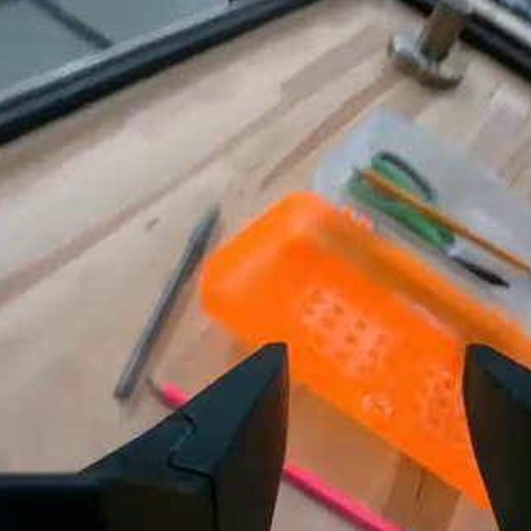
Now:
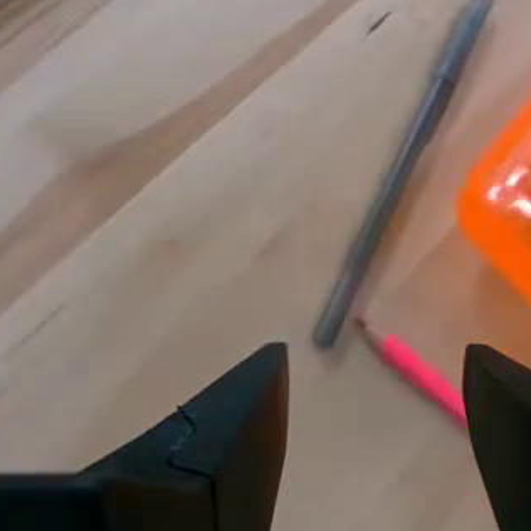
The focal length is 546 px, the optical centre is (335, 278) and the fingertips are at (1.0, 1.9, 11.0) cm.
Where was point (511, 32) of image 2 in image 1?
[233, 224]
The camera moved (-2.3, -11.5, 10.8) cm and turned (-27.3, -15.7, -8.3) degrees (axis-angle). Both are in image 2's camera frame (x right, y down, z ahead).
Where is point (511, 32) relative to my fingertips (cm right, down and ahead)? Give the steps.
Match in image 1: (233, 224)
Lens distortion: small
Corrected for the turn = (233, 224) rotated by (27.3, 15.7, 8.3) degrees = (414, -80)
Shift in y = -80 − 32 = -112 px
Pixels from centre = -80 − 278 = -358 px
Depth = (focal length × move down − pixels from centre × move ahead) ÷ shift = (546 × (-11.5) − (-358) × 10.8) ÷ (-112) = (-6279 − (-3866.4)) ÷ (-112) = -2412.6 ÷ (-112) = 21.5 cm
Right of the camera = (x − centre x) × depth ÷ focal length = (511 − 335) × 21.5 ÷ 546 = 6.9 cm
Down from the camera = (y − centre y) × depth ÷ focal length = (32 − 278) × 21.5 ÷ 546 = -9.7 cm
From the fingertips = (right, down, depth) − fingertips = (6.9, -9.7, 21.5) − (1.0, 1.9, 11.0) = (5.9, -11.6, 10.5) cm
Between the fingers? no
